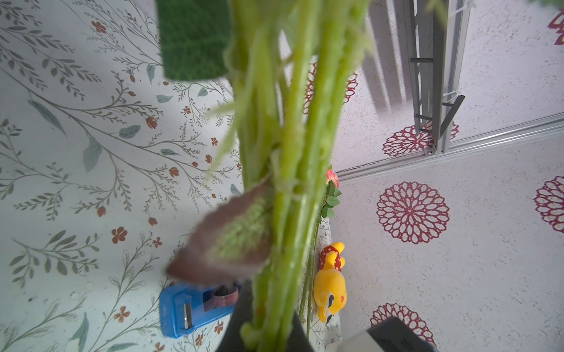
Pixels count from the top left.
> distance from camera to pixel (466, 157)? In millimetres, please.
658 millimetres from the camera.
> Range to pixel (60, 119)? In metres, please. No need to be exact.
0.20 metres.
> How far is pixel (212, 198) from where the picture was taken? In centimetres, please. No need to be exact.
I'd say 33 centimetres.
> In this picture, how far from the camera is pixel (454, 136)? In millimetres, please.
It's about 636 millimetres away.
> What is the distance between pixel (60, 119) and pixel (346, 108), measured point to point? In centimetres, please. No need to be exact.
Around 56 centimetres, point to point.
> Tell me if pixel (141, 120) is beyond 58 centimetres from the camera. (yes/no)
no
